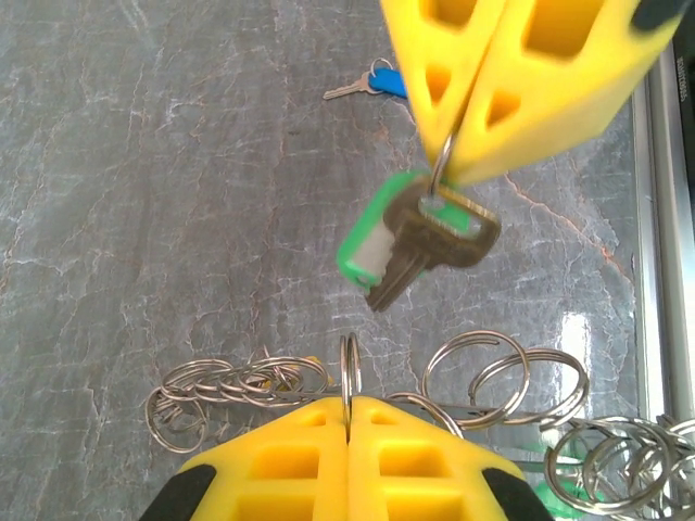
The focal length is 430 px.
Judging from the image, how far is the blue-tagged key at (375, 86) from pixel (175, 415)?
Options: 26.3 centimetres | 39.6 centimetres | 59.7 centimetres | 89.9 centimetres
26.3 centimetres
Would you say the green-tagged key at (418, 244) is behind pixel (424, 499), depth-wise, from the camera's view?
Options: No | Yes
Yes
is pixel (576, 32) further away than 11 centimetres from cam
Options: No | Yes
No
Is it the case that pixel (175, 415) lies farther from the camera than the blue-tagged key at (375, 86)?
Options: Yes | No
No
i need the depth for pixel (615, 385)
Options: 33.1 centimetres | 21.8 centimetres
21.8 centimetres
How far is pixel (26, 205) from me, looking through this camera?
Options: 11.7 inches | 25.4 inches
11.7 inches
